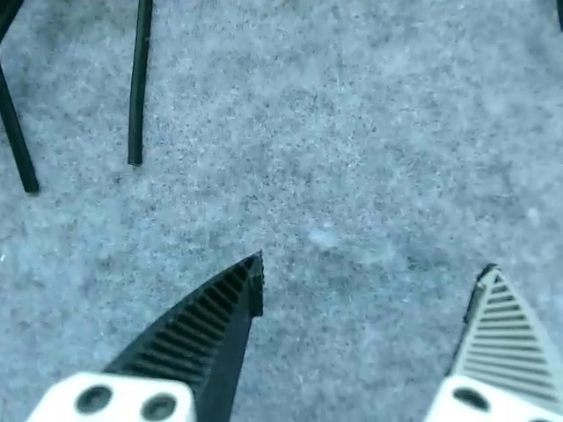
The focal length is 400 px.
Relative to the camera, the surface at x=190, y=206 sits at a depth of 14cm.
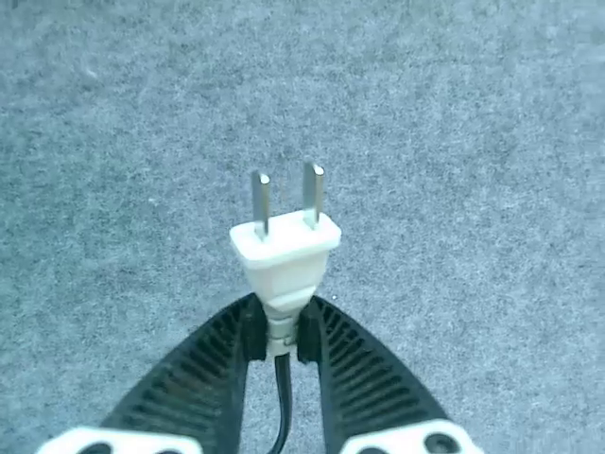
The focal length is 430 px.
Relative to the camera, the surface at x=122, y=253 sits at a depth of 21cm.
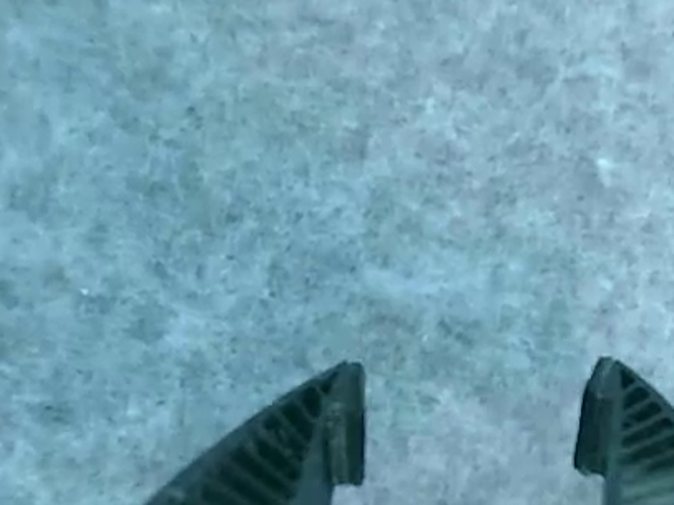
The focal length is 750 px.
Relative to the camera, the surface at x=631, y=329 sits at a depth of 12cm.
